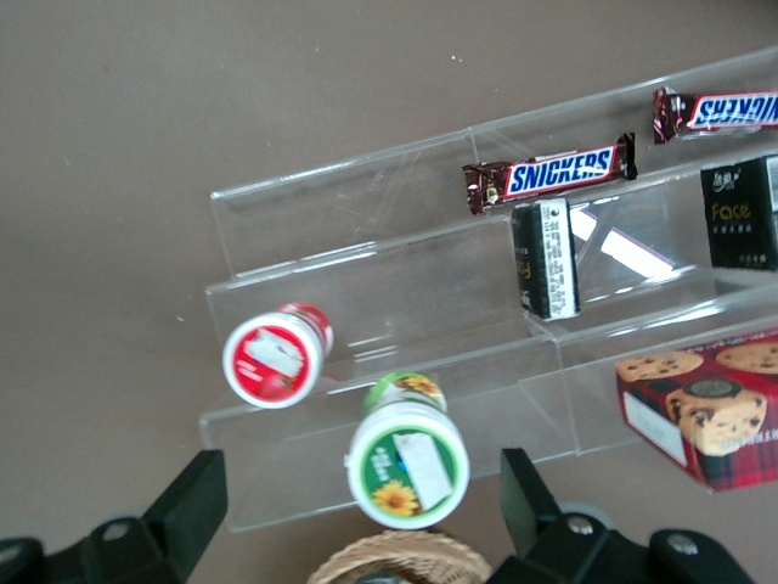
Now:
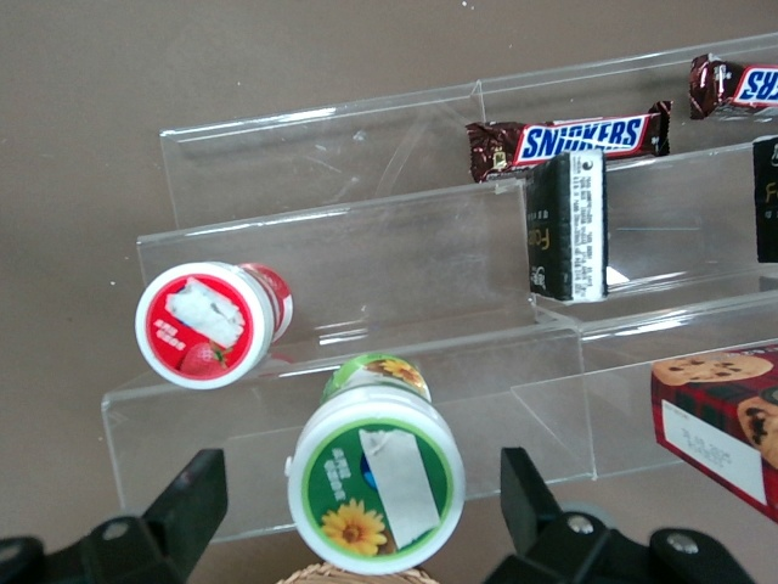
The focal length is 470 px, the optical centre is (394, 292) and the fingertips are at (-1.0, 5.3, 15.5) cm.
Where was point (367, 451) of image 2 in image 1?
[399, 448]
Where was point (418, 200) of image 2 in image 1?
[426, 240]
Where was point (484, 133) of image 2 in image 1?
[477, 172]
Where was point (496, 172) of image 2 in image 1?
[490, 204]
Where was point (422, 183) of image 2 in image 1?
[429, 217]
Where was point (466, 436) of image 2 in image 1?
[474, 428]
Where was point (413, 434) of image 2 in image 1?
[430, 435]
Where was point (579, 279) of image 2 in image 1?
[555, 301]
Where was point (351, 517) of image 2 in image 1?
[393, 492]
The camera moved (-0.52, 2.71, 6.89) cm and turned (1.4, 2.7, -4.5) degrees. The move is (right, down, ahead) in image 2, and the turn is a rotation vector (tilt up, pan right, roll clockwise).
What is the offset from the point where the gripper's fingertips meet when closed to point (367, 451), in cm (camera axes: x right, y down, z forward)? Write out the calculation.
In image 1: (399, 448)
Lens distortion: small
With the camera's turn undone = (399, 448) rotated by (-1.4, -2.7, 4.5) degrees = (364, 460)
Shift in y = 460 - 451 = 9 px, too small to triangulate
Depth ≈ 13.8 cm
Right of the camera = (x - centre x) * depth / focal length = (367 - 394) * 13.8 / 470 = -0.8 cm
Down from the camera = (y - centre y) * depth / focal length = (451 - 292) * 13.8 / 470 = 4.7 cm
Offset = (right, down, depth) - fingertips = (-0.8, 4.7, 13.8) - (-1.0, 5.3, 15.5) = (0.2, -0.6, -1.7) cm
Between the fingers? yes
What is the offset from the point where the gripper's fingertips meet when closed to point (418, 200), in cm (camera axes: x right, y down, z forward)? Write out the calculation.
In image 1: (426, 240)
Lens distortion: small
With the camera's turn undone = (426, 240) rotated by (-1.4, -2.7, 4.5) degrees = (407, 253)
Shift in y = 253 - 200 = 53 px
Pixels from centre = 253 - 292 = -39 px
Depth = (focal length * move down - pixels from centre * move ahead) / shift = (470 * 2.71 - (-39) * 6.89) / 53 = (1273.7 - (-268.71)) / 53 = 1542.41 / 53 = 29.1 cm
Right of the camera = (x - centre x) * depth / focal length = (418 - 394) * 29.1 / 470 = 1.5 cm
Down from the camera = (y - centre y) * depth / focal length = (200 - 292) * 29.1 / 470 = -5.7 cm
Offset = (right, down, depth) - fingertips = (1.5, -5.7, 29.1) - (-1.0, 5.3, 15.5) = (2.5, -11.0, 13.6) cm
Between the fingers? no
